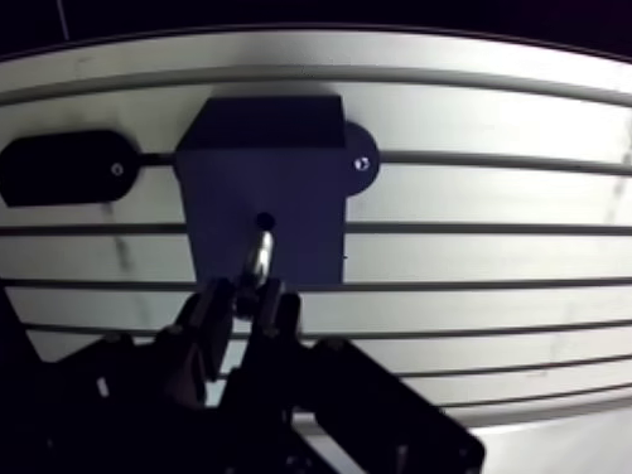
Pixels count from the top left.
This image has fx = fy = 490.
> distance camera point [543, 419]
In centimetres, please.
43.3 cm.
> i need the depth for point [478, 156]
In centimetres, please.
28.2 cm or so.
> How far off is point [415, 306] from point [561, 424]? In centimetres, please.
Roughly 25.6 cm in a straight line.
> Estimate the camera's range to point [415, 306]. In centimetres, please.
The depth is 34.6 cm.
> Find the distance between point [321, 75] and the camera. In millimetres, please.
255 mm or so.
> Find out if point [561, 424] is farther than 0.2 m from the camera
Yes.
